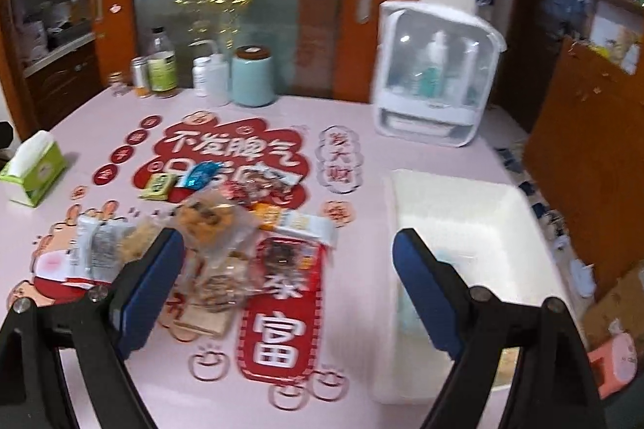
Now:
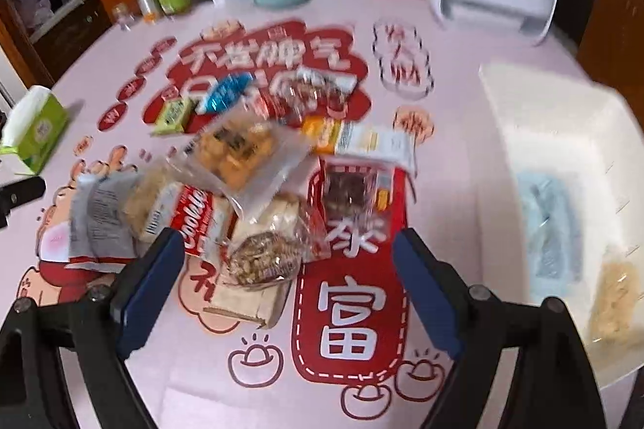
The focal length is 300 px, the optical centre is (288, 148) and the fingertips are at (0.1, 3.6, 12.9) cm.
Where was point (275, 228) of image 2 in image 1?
[230, 274]
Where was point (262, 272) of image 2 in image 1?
[220, 298]
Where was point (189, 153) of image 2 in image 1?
[172, 216]
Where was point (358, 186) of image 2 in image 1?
[290, 253]
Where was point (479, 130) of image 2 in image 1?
[383, 220]
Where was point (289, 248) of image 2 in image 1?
[239, 285]
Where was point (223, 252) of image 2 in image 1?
[193, 285]
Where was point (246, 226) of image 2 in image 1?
[210, 270]
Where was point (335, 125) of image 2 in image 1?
[279, 210]
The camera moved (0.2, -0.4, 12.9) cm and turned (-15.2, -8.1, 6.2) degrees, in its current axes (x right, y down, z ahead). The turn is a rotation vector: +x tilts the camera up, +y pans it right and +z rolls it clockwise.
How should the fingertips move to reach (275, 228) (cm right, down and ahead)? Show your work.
In image 1: (230, 274)
Lens distortion: too large to triangulate
Depth by eye ≈ 24.3 cm
Right of the camera ≈ -1.0 cm
Down from the camera ≈ 6.7 cm
Offset = (right, down, depth) - fingertips = (-1.0, 6.7, 24.3) - (0.1, 3.6, 12.9) = (-1.1, 3.1, 11.4) cm
Is that point where the fingertips would close? no
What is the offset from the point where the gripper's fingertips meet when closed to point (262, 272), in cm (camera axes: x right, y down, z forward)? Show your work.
In image 1: (220, 298)
Lens distortion: too large to triangulate
Depth by eye ≈ 20.5 cm
Right of the camera ≈ -1.9 cm
Down from the camera ≈ 9.0 cm
Offset = (right, down, depth) - fingertips = (-1.9, 9.0, 20.5) - (0.1, 3.6, 12.9) = (-2.0, 5.4, 7.6) cm
Is that point where the fingertips would close? no
